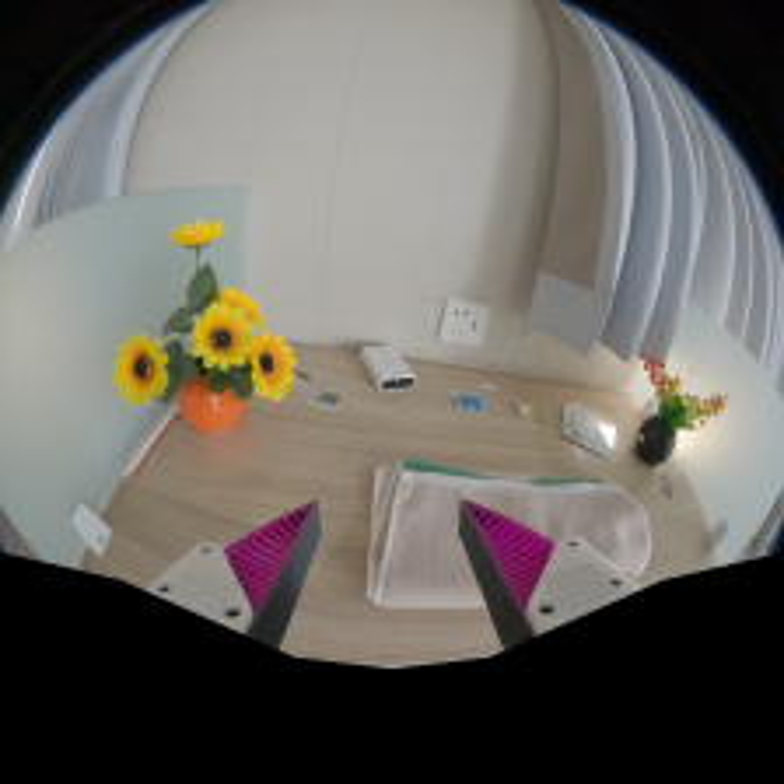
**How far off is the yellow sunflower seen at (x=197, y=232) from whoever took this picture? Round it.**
approximately 22 cm

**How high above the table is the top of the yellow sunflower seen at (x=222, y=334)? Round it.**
approximately 19 cm

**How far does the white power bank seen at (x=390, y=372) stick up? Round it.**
approximately 3 cm

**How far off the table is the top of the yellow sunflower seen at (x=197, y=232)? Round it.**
approximately 27 cm

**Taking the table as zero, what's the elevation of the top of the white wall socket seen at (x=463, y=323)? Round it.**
approximately 13 cm

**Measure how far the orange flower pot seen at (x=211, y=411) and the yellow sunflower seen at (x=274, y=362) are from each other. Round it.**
approximately 11 cm

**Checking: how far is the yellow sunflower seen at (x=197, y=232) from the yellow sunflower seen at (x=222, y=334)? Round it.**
approximately 11 cm

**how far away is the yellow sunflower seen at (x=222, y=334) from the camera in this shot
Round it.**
approximately 26 cm

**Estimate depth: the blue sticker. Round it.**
approximately 53 cm

